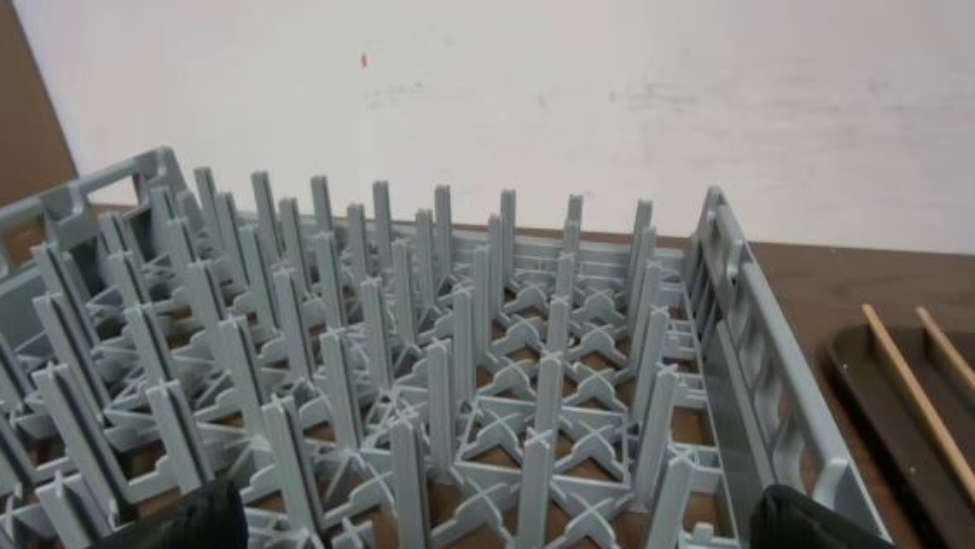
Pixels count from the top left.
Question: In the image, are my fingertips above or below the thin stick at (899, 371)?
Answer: below

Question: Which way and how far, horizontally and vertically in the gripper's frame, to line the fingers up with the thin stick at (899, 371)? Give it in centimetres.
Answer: right by 26.9, down by 12.9

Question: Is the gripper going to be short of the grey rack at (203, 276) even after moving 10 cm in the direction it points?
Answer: yes

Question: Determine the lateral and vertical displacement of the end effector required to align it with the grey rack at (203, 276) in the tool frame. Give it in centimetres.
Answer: left by 17.3, down by 5.2

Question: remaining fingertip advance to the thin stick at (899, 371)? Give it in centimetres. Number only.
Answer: 25.1

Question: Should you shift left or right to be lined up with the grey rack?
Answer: left

